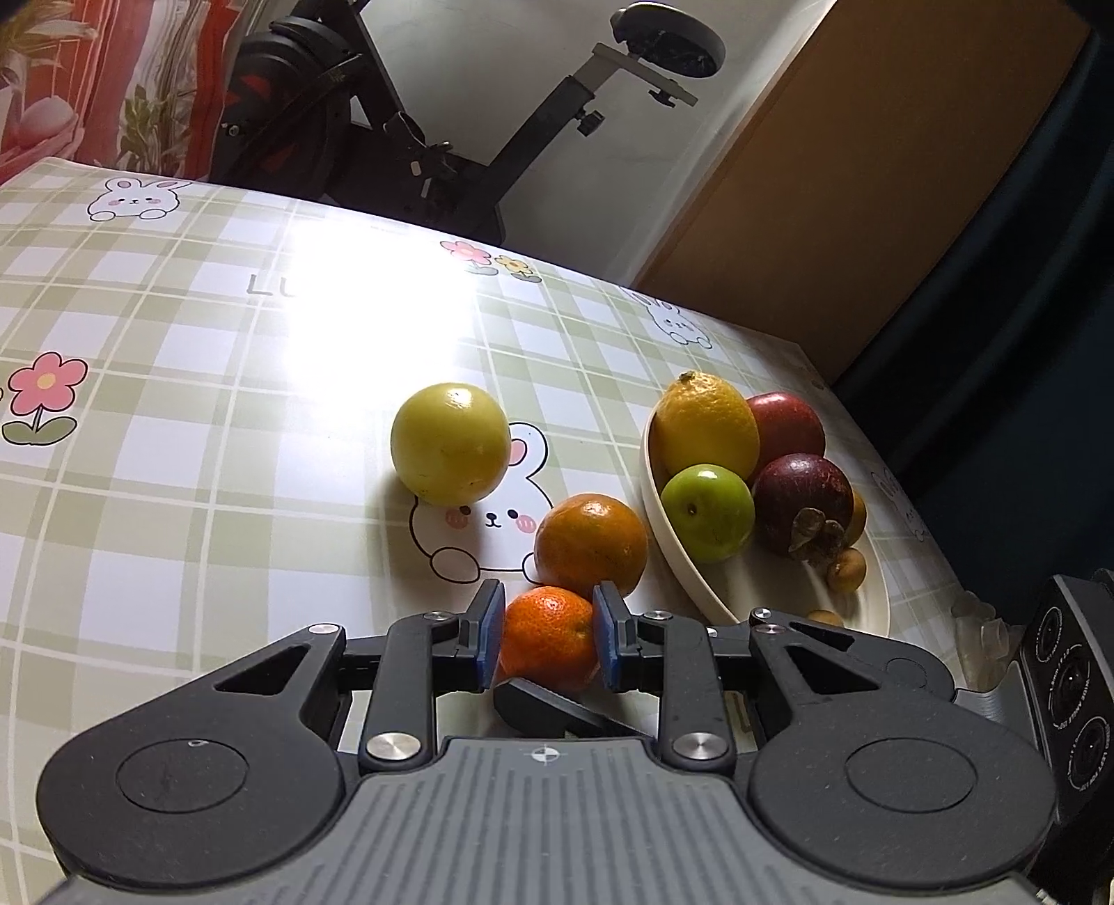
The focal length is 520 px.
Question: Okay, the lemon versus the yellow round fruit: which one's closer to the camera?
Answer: I'd say the yellow round fruit.

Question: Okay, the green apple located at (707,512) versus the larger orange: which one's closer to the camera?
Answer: I'd say the larger orange.

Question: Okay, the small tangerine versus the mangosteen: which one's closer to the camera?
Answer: I'd say the small tangerine.

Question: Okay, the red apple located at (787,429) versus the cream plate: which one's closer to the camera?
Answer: I'd say the cream plate.

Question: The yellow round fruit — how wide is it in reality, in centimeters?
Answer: 4.4 cm or so.

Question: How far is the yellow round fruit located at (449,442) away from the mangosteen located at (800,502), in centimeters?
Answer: Estimated: 17.3 cm.

